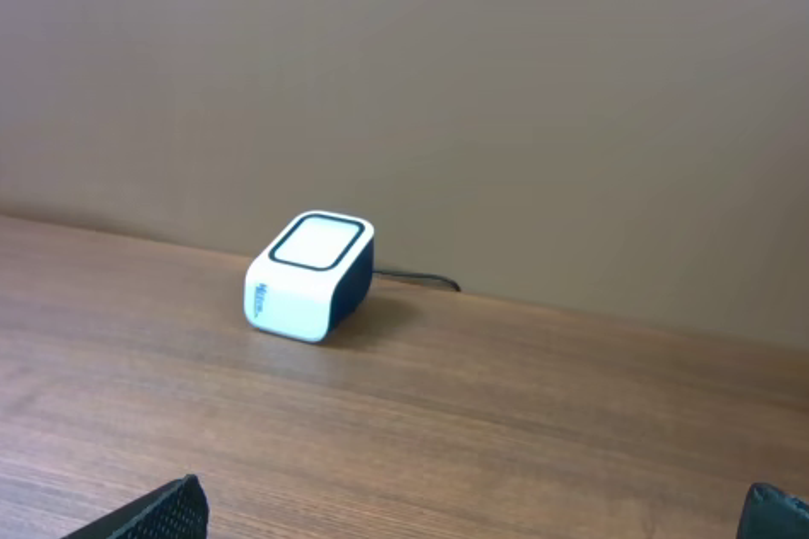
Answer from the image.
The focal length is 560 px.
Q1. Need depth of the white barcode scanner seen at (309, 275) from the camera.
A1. about 19.5 in

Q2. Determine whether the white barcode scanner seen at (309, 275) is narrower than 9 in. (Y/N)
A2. Y

